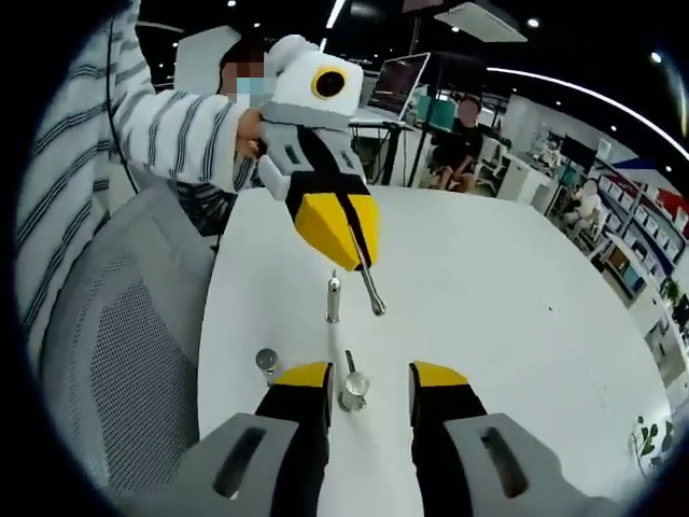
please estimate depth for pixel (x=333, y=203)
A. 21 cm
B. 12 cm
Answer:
B. 12 cm
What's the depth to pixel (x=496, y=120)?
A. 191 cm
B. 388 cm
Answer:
B. 388 cm
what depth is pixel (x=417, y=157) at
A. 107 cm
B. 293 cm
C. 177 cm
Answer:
C. 177 cm
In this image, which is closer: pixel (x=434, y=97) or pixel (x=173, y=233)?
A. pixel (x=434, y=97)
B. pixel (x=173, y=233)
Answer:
B. pixel (x=173, y=233)
